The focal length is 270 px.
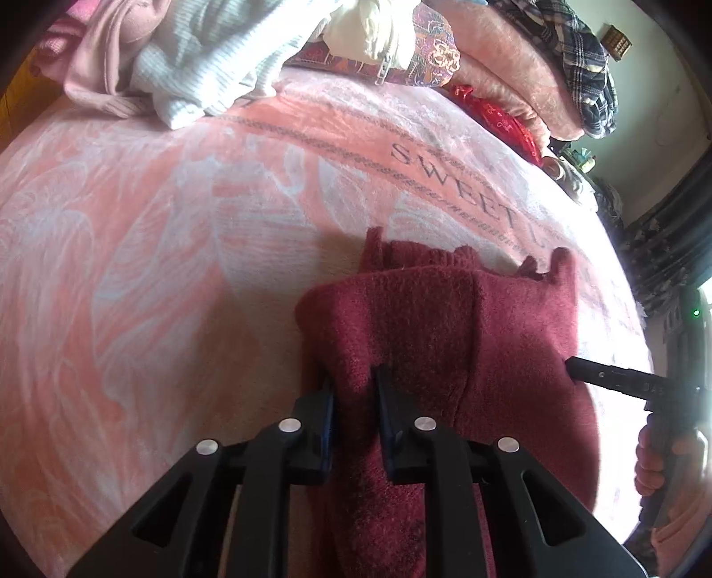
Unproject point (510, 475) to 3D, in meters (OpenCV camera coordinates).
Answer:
(0.041, 0.046, 0.053)

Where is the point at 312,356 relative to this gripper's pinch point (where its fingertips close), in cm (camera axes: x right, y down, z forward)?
(-2.4, -0.5, 1.8)

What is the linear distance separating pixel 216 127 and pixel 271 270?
192 mm

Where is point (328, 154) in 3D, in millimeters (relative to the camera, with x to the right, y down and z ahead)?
(-26, -141, 233)

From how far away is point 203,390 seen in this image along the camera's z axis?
120 millimetres

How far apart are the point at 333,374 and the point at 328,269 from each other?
8.3 cm

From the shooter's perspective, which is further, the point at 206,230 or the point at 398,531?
the point at 206,230

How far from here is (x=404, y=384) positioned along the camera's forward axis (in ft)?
0.407

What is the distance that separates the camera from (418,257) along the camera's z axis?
0.188 m

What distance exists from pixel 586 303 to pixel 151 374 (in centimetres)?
50.6

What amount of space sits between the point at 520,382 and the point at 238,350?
161mm

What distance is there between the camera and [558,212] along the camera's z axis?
0.429 meters

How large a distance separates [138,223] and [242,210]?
8.1cm

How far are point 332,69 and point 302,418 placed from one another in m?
0.493

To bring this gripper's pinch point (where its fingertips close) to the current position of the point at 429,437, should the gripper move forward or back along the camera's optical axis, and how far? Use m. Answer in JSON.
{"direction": "back", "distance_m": 0.061}

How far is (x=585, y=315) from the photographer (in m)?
0.290

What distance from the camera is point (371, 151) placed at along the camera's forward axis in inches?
10.16

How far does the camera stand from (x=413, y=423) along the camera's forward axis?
7.8 cm

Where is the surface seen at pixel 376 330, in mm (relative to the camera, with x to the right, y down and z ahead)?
(10, 13, 128)

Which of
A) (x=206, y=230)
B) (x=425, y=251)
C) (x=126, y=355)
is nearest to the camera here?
(x=126, y=355)

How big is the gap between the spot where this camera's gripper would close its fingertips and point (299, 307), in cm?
4.2

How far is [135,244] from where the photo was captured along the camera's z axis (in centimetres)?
13.7

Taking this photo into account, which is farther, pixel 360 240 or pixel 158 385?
pixel 360 240

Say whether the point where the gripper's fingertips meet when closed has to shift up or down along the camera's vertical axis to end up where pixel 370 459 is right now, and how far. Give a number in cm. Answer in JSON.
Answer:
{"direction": "down", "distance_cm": 3.2}

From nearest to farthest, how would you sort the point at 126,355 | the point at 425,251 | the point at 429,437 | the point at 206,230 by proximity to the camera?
the point at 429,437
the point at 126,355
the point at 206,230
the point at 425,251

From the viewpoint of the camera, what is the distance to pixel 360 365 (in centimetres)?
11.5

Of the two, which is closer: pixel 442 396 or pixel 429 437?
pixel 429 437
